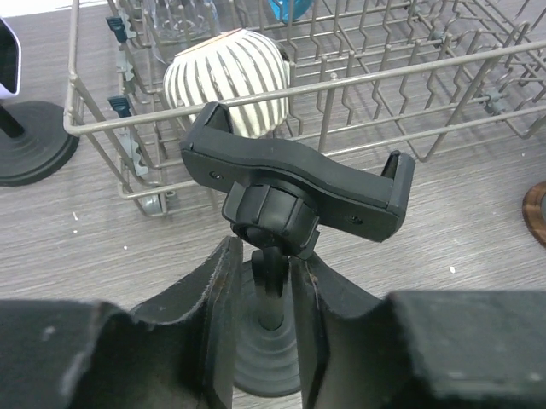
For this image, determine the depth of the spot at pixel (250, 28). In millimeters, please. Looks like 445 millimeters.
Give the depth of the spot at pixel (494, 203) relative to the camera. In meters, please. About 0.338 meters from the camera.
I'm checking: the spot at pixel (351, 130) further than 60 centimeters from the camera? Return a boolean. False
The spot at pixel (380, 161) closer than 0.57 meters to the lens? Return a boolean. True
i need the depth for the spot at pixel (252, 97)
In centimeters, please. The depth is 18.6 centimeters.
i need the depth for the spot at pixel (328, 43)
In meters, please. About 0.447 meters from the camera.
